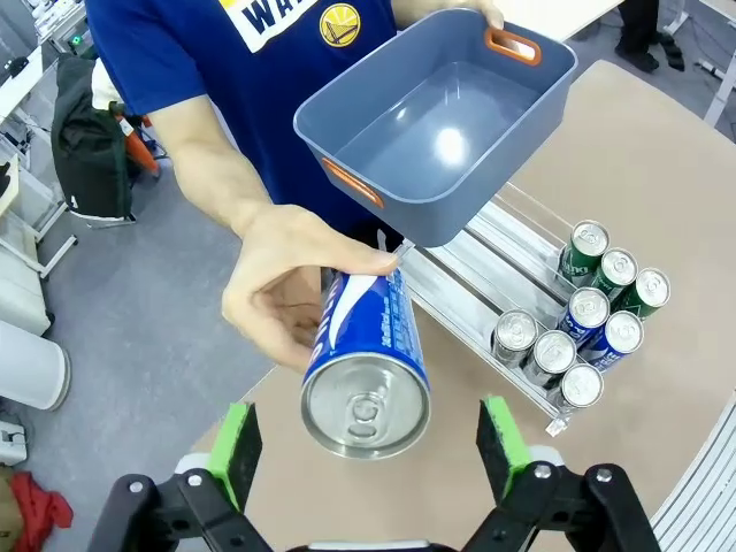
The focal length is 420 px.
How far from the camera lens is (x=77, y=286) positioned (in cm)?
200.5

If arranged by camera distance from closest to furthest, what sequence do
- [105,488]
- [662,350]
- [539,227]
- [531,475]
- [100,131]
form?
[531,475] < [662,350] < [539,227] < [105,488] < [100,131]

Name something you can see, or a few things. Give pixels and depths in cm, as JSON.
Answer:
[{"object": "can", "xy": [366, 357], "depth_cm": 16.9}]

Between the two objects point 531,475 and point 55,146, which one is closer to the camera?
point 531,475

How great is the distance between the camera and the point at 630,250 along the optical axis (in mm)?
590

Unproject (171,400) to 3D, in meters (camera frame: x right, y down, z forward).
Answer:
(-0.858, 0.527, 1.610)

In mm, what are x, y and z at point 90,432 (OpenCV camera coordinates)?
(-1374, 756, 1616)

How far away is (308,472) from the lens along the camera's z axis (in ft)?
1.872

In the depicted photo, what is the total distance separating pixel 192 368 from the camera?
5.421ft

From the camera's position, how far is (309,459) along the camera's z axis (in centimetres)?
57.8

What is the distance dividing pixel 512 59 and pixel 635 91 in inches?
19.85

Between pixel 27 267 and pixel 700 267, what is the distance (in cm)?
306.5

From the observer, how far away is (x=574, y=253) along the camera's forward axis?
0.488m

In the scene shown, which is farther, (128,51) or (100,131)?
(100,131)

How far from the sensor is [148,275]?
1.908m

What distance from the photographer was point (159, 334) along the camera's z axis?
175.4 cm

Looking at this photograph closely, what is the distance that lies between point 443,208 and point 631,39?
7.976ft

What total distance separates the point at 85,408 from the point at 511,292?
2059 millimetres
